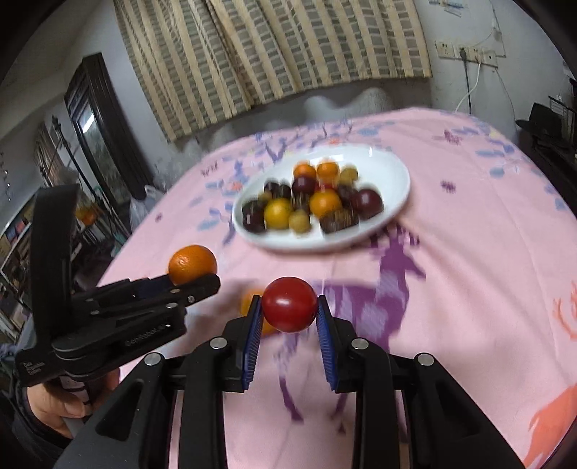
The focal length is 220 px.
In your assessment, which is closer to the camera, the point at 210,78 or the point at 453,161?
the point at 453,161

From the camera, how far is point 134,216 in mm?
1066

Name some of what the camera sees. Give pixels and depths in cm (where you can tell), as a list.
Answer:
- red tomato (290,304): 10.8 cm
- dark cabinet (93,119)

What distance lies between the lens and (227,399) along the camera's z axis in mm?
157

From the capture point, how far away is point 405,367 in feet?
0.216

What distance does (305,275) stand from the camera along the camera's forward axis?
0.224 m

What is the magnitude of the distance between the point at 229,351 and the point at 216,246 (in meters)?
0.269

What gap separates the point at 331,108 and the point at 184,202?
796 mm

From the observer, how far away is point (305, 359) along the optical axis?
0.169 meters

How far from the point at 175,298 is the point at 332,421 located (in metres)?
0.143

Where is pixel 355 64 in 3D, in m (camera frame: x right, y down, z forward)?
(0.275, -0.753, 0.665)

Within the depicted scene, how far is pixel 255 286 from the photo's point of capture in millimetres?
239

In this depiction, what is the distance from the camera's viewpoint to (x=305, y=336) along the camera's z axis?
0.184m

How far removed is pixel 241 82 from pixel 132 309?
0.970m

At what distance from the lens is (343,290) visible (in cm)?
19.6

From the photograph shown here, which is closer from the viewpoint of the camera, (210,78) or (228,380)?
(228,380)

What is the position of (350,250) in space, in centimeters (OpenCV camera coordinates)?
(6.5, 0.5, 23.3)

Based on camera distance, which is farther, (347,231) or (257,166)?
(257,166)
